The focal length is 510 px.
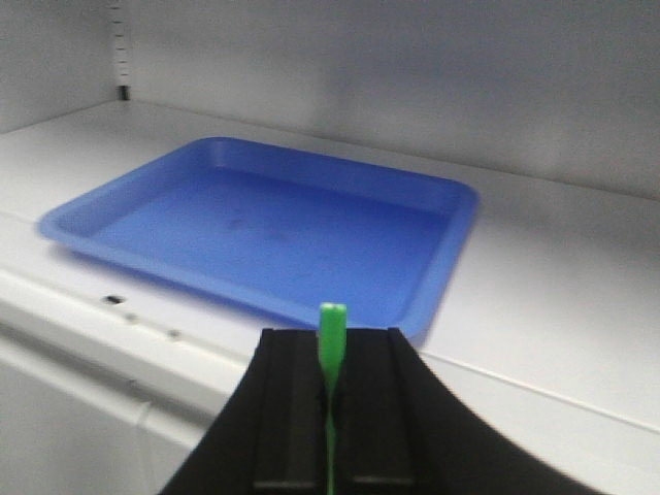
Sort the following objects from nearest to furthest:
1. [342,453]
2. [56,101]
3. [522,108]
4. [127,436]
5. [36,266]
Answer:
[342,453] → [127,436] → [36,266] → [522,108] → [56,101]

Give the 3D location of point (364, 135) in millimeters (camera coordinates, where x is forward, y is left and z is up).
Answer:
(697, -49, 131)

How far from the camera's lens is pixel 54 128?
70.4cm

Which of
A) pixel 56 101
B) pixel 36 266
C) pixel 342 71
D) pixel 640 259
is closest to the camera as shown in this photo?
pixel 36 266

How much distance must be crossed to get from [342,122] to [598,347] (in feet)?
1.483

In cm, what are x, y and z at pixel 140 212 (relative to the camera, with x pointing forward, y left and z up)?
(49.0, 18.0, 1.7)

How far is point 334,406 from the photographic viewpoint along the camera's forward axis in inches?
3.69

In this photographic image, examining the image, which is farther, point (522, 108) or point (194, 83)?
point (194, 83)

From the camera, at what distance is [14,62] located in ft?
2.197

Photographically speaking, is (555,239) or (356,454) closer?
(356,454)

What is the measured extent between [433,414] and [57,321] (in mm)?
357

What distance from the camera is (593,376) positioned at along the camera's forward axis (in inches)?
12.83

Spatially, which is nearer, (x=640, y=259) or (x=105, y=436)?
(x=105, y=436)

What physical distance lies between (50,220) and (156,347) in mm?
161

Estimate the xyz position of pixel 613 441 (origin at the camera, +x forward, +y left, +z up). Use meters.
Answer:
(0.283, -0.157, -0.117)

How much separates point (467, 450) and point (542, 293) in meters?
0.367

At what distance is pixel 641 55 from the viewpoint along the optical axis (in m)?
0.522

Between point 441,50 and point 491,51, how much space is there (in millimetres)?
57

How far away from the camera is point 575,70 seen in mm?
554

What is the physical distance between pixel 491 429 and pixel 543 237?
444mm

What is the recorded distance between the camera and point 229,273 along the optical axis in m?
0.410

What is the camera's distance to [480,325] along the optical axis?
0.366 meters

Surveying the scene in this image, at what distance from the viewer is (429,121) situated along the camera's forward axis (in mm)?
649
